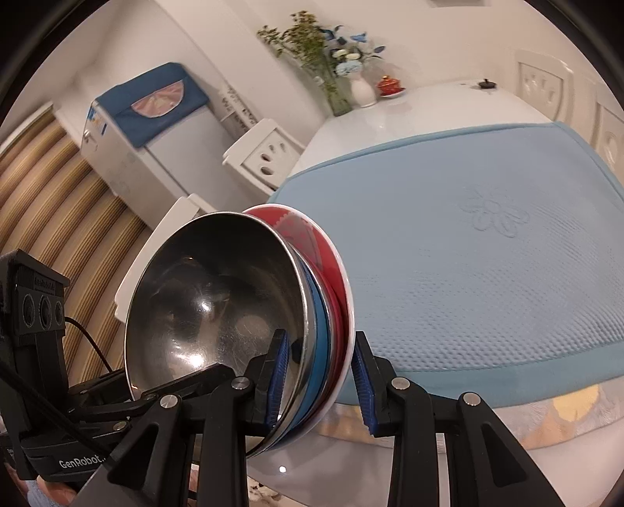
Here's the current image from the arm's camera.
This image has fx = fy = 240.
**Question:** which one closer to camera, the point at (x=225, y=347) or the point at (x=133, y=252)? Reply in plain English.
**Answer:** It looks like the point at (x=225, y=347) is nearer.

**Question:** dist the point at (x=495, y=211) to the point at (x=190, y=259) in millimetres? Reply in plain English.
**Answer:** They're about 324 mm apart.

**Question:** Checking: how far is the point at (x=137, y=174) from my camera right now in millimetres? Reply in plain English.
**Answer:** The camera is 794 mm from the point at (x=137, y=174).

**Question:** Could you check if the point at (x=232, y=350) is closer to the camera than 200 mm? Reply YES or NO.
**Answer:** YES

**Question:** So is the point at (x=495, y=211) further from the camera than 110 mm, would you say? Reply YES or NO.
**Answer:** YES

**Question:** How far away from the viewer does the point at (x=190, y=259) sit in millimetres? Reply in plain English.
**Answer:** Approximately 129 mm.

